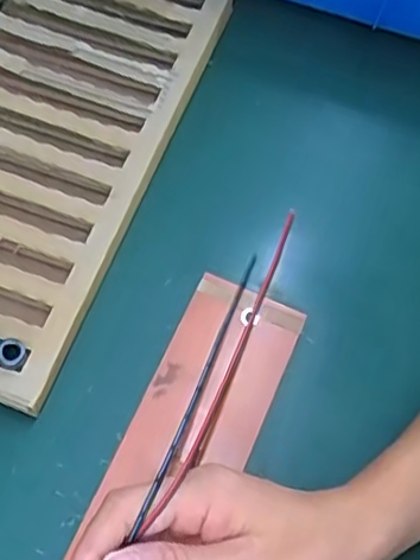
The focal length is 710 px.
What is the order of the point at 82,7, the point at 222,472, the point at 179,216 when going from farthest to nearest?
the point at 82,7, the point at 179,216, the point at 222,472

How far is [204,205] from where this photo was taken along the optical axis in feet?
1.575

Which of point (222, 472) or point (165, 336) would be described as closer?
point (222, 472)

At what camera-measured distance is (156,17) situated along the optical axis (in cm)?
52.9

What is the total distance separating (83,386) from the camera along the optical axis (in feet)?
1.413

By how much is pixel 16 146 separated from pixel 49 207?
0.051m

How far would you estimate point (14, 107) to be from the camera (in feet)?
1.595

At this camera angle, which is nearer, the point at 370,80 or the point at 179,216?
the point at 179,216

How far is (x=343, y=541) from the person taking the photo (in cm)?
33.3

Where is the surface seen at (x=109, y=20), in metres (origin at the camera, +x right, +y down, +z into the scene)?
(-0.074, -0.189, 0.522)

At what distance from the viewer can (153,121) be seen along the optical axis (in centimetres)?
48.9

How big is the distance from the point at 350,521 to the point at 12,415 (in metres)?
0.203

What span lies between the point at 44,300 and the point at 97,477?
11.1cm

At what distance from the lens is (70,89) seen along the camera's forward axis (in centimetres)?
49.7

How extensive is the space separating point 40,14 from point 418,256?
1.048 ft

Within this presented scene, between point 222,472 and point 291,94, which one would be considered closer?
point 222,472

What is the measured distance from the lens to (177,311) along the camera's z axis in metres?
0.465

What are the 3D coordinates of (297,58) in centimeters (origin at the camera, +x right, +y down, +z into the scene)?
(6.5, -16.6, 54.7)

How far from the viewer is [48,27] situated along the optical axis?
0.512 metres

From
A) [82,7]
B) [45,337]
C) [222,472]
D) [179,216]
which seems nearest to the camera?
[222,472]

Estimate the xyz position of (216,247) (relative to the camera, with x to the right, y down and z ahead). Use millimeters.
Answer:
(4, -22, 479)

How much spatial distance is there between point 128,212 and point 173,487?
0.640 ft

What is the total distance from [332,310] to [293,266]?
3.9cm
